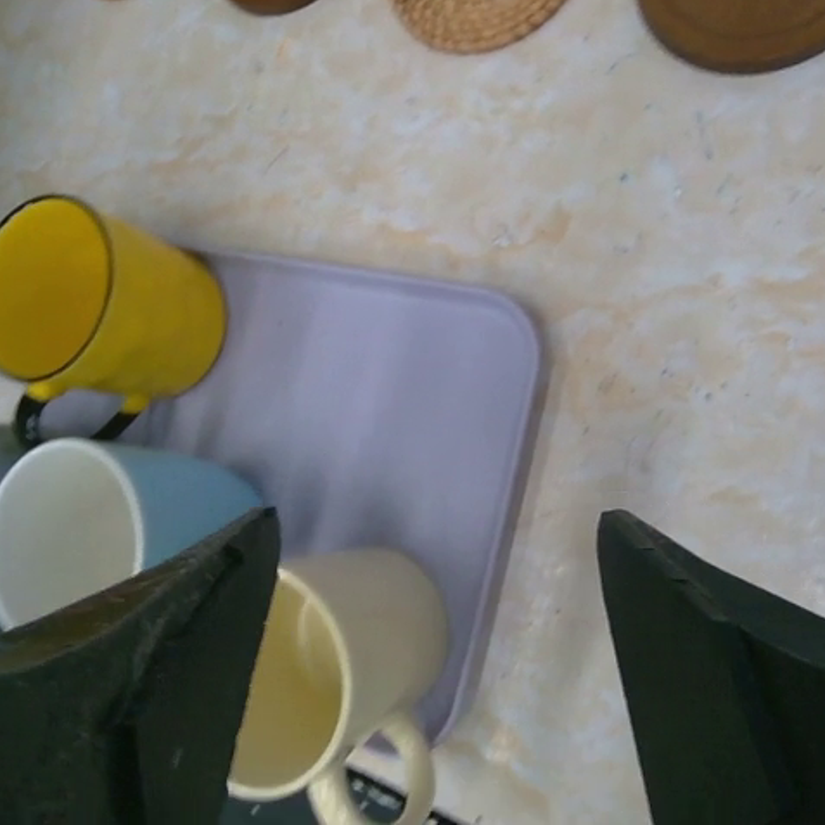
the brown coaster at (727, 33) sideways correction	4.9 inches to the right
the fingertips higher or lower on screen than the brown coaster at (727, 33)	Lower
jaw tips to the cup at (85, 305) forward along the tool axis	7.4 inches
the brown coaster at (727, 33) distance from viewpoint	11.6 inches
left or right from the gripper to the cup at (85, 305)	Left
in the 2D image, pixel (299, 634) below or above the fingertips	Below
